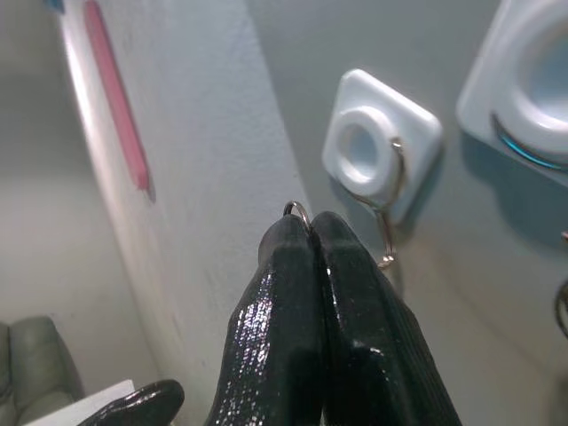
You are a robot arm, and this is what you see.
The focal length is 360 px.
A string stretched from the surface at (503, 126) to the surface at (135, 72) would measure 46.6 centimeters.
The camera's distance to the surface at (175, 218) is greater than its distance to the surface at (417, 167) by 34.8 centimeters.
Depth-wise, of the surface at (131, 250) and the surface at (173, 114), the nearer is the surface at (173, 114).
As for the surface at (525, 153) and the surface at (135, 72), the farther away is the surface at (135, 72).
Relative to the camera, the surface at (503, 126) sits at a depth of 7.6 centimeters.
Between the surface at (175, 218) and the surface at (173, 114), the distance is 15.3 centimeters.
